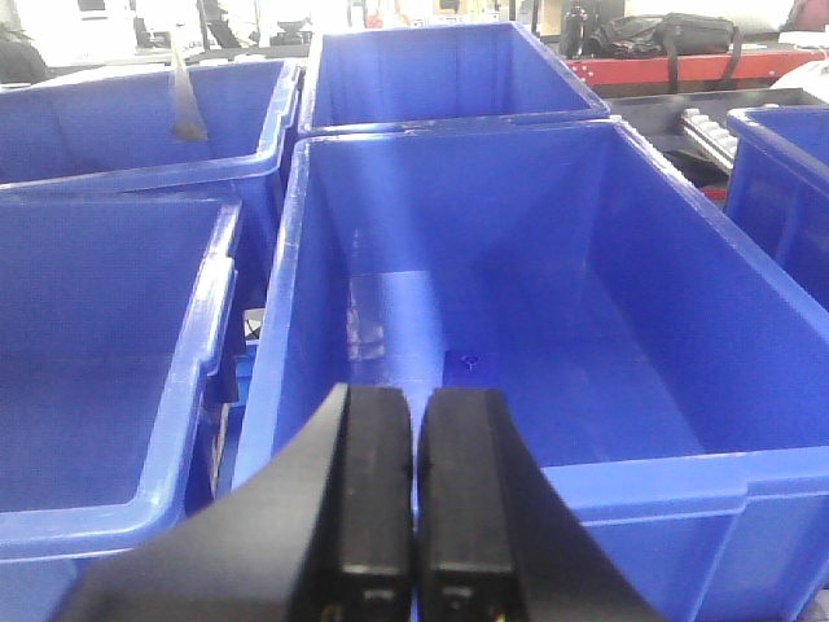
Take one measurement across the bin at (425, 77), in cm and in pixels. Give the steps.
Real size ≈ 34.5 cm
Edges: (304, 85), (568, 69)
Size in pixels = sqrt((568 - 304)^2 + (85 - 69)^2) = 264 px
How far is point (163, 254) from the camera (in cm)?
58.7
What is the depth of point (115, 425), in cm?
56.5
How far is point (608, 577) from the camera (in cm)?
7.0
